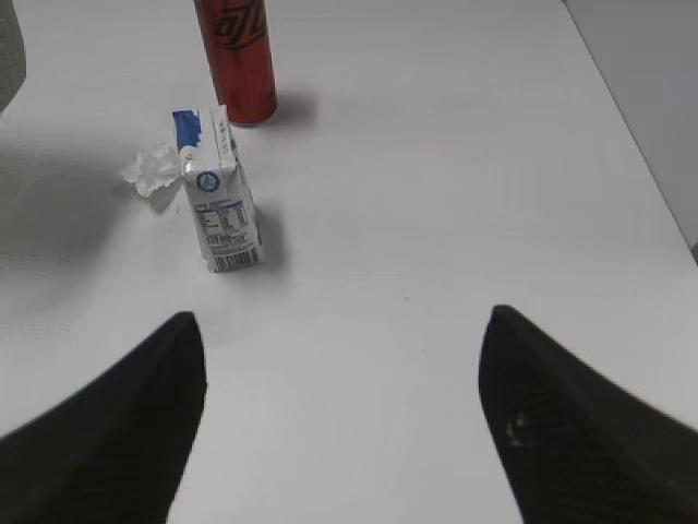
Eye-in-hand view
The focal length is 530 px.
To center on the carton @ (221, 199), the arm must translate left.
Judging by eye, the carton @ (221, 199) is 33.5 cm from the camera.
